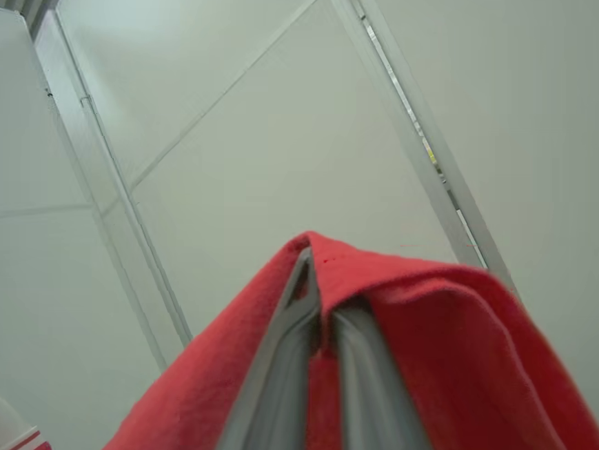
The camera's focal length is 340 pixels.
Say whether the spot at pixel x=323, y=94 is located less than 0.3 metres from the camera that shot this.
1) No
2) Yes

1) No

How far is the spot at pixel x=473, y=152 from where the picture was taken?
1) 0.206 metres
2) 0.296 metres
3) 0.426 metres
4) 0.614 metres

4) 0.614 metres

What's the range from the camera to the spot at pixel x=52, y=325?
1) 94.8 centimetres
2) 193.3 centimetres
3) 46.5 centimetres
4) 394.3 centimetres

1) 94.8 centimetres

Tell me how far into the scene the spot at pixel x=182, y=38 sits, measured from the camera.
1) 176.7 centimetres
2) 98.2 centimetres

2) 98.2 centimetres

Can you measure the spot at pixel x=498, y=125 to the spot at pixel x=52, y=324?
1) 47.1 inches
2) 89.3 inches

1) 47.1 inches

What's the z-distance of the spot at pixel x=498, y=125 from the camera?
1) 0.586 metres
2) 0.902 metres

1) 0.586 metres

